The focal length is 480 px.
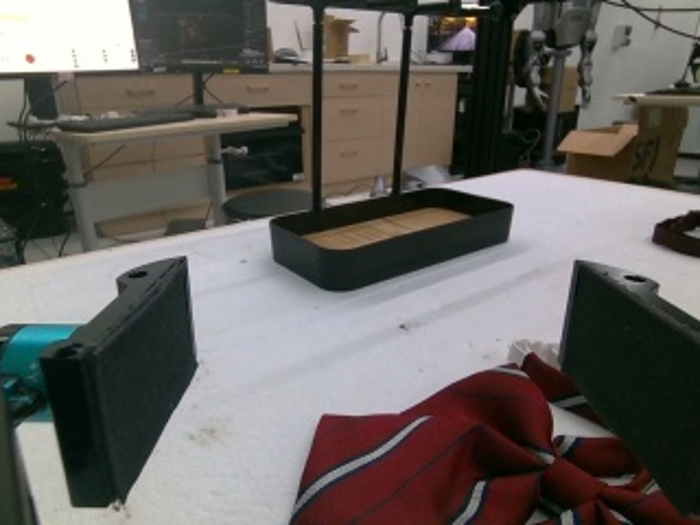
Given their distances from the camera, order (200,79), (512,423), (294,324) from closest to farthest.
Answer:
(512,423) < (294,324) < (200,79)

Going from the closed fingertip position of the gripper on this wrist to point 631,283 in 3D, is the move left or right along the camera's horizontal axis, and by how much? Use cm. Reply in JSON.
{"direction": "right", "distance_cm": 4.5}

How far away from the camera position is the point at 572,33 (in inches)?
130.29

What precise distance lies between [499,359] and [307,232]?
205 mm

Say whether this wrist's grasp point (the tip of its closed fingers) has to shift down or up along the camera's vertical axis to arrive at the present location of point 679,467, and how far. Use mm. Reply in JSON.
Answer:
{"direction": "down", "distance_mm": 22}

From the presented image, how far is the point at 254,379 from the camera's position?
228mm

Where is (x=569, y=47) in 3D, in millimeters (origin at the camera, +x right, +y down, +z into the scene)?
(1513, -1488, 3322)

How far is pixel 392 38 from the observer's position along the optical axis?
132.14 inches

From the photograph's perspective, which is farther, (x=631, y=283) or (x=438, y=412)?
(x=438, y=412)

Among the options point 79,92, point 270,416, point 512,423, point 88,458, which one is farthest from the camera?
point 79,92

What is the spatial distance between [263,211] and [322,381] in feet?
3.762

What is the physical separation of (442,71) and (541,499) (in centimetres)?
350.8

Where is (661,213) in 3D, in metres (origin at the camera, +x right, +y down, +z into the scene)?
(0.323, -0.051, 0.504)

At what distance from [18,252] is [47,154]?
109.6cm

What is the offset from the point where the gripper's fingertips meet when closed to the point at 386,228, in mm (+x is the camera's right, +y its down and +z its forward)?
(26, -37, 307)

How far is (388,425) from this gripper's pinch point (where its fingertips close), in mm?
93

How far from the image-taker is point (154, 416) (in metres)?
0.076

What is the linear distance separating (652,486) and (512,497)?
0.051m

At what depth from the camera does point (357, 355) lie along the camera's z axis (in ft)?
0.817

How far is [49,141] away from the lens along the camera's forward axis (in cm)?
226.5

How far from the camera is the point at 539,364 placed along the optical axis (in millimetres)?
221

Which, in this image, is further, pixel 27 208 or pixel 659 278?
pixel 27 208

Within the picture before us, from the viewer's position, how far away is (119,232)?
2.427 m

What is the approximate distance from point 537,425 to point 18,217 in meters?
2.774

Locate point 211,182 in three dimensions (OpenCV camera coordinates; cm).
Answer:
(-59.6, -34.2, 200.9)

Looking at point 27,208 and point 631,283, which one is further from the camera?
point 27,208

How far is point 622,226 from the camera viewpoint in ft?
1.511
